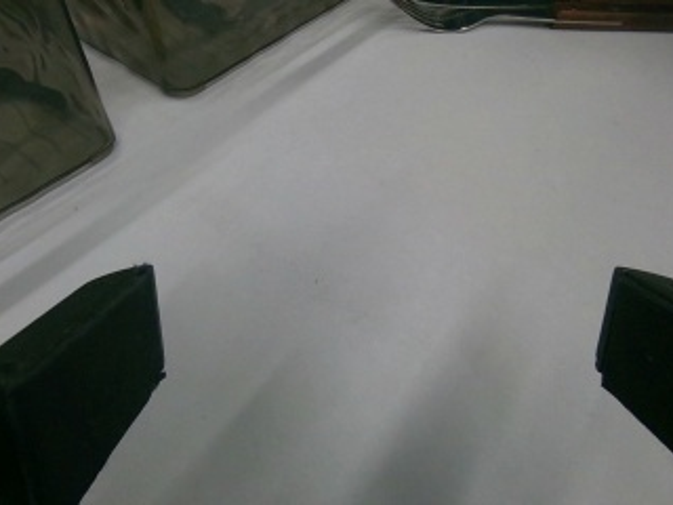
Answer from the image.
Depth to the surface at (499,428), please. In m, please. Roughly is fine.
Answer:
around 0.13 metres
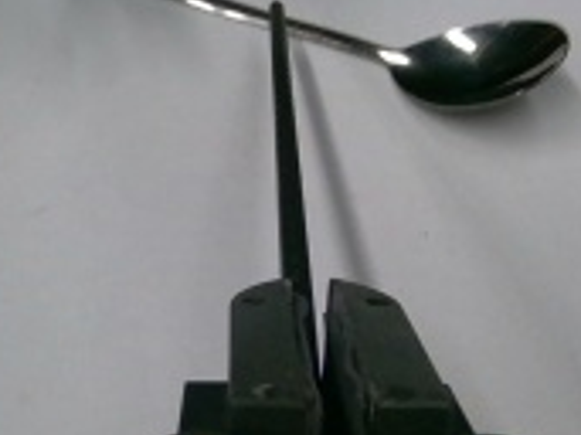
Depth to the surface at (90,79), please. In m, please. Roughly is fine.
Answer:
around 0.24 metres
